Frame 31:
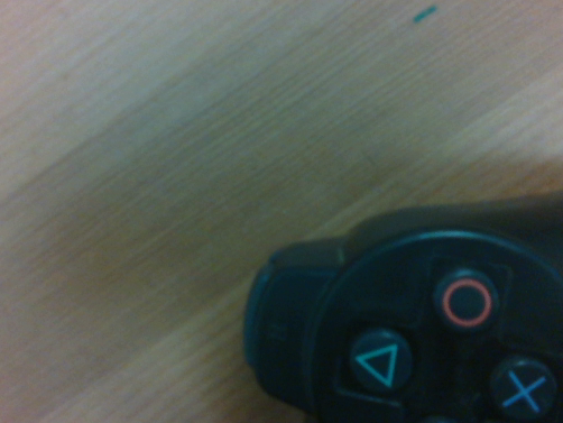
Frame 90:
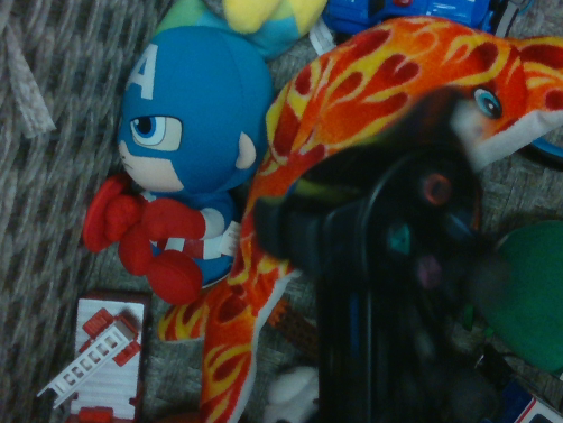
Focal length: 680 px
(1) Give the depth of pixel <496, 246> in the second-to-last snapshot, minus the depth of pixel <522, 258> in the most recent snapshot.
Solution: -300 millimetres.
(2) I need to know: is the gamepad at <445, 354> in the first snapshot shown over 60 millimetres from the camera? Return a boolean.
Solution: True
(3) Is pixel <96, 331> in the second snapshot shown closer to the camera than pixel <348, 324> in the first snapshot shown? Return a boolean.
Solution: False
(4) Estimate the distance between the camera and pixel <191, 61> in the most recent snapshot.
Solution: About 384 millimetres.
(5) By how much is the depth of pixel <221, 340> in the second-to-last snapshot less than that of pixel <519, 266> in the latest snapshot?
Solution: 259 millimetres.
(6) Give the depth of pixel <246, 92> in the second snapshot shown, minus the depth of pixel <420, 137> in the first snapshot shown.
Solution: 253 millimetres.
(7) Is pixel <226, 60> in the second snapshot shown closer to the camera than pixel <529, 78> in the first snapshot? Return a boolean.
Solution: False
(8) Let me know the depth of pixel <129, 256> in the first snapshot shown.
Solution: About 136 millimetres.
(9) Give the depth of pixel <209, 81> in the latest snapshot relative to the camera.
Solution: About 384 millimetres.
